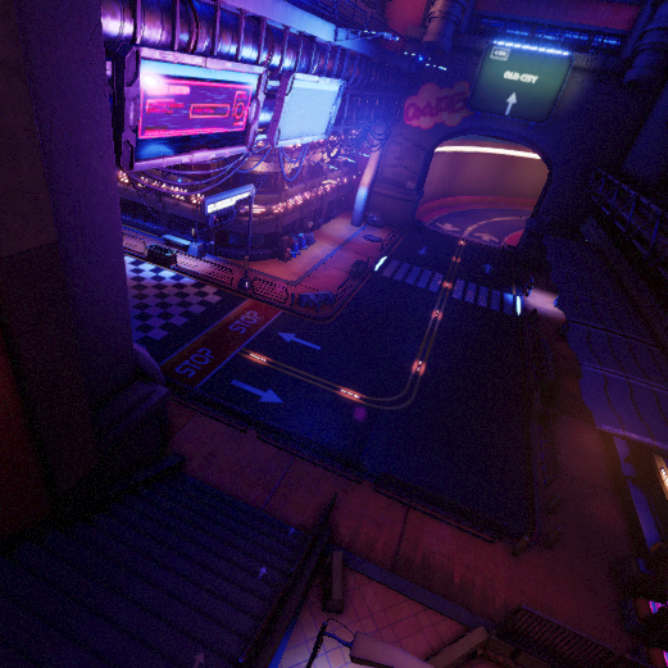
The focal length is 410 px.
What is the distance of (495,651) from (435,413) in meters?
11.1

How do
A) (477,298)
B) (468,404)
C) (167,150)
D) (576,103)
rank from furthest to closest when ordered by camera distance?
(576,103), (477,298), (468,404), (167,150)

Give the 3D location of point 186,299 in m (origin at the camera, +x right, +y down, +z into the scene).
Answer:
(-9.92, -2.28, 26.98)

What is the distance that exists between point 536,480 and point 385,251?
27065 mm

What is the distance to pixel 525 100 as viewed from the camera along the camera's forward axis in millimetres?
39422

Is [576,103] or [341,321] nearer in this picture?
[341,321]

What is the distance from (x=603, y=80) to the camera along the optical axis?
3718cm

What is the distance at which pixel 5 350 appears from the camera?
7.54 meters

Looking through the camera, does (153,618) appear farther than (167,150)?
No

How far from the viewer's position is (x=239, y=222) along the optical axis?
31714 millimetres

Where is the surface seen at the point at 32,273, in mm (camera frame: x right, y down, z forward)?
(-5512, -1092, 7232)

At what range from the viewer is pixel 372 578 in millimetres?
13652

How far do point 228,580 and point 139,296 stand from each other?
20.3m

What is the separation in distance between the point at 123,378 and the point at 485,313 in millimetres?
28567

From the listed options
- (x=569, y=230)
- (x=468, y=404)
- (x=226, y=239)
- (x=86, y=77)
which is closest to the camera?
(x=86, y=77)

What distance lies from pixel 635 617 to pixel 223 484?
1472 centimetres

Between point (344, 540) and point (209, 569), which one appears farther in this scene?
point (344, 540)

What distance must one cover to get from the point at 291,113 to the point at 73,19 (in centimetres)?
1275

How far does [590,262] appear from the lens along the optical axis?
1187 inches

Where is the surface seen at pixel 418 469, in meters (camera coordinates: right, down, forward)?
(3.72, 6.10, 18.43)

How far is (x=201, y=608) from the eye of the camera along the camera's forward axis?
377 inches

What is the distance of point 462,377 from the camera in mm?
25353

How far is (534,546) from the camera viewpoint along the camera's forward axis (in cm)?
1608
